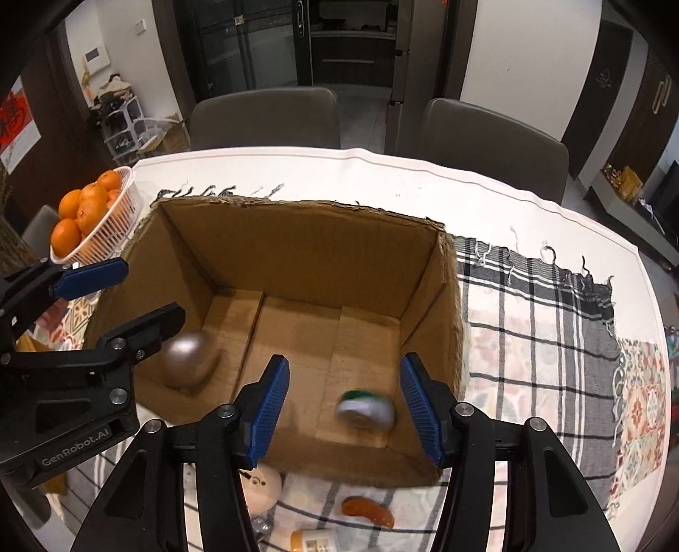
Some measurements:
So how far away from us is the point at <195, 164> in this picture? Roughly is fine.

around 459 millimetres

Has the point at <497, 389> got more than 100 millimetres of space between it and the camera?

yes

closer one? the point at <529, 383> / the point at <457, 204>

the point at <529, 383>

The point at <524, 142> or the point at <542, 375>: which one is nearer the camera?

the point at <542, 375>

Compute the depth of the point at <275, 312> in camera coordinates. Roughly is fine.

around 281 millimetres

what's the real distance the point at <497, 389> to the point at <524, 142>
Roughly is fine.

around 501 millimetres

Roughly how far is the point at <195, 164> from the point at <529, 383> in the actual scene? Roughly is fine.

around 708 millimetres

